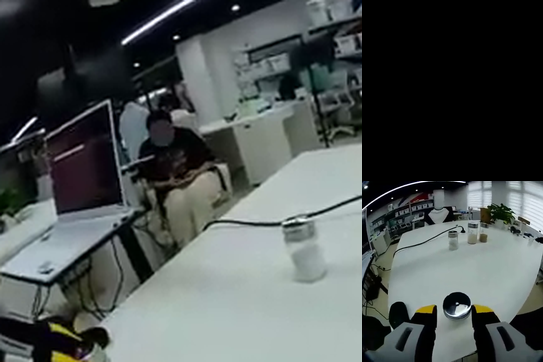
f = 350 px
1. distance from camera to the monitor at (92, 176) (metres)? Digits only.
0.82
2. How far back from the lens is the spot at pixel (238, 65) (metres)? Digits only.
5.80
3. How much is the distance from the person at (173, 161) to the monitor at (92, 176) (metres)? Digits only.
1.71
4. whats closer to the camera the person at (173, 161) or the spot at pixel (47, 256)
spot at pixel (47, 256)
